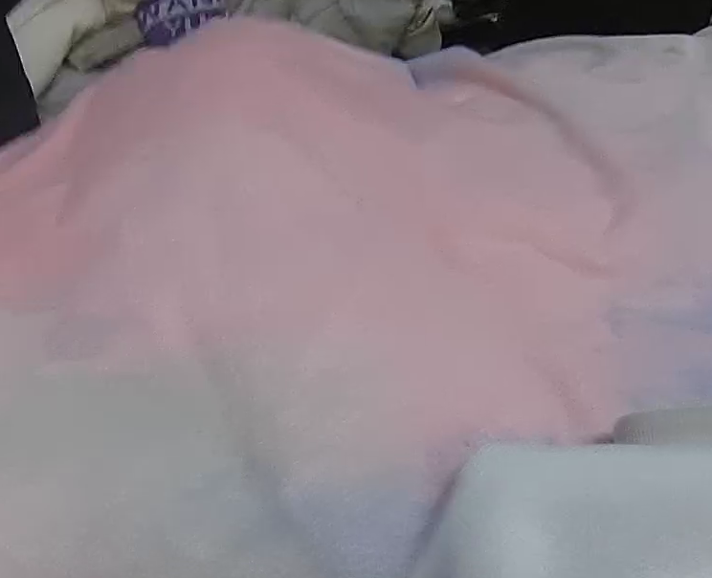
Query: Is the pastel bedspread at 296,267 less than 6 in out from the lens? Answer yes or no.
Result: no
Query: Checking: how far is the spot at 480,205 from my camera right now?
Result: 11.0 in
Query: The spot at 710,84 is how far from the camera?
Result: 17.1 in
